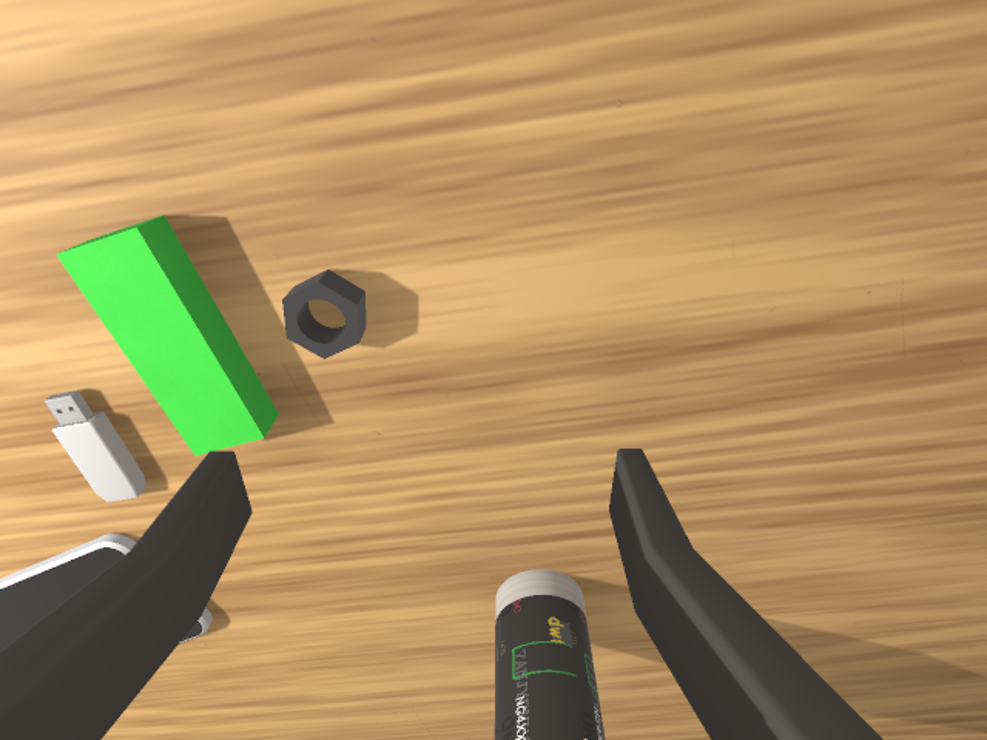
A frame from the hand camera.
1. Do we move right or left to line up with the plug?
Left
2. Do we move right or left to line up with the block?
Left
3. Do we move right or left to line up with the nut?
Left
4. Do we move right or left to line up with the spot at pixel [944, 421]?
Right
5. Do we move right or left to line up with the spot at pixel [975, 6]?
Right
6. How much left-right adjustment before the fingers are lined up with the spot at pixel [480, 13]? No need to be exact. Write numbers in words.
Right by eight millimetres
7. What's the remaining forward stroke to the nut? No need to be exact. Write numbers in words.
One hundred fifteen millimetres
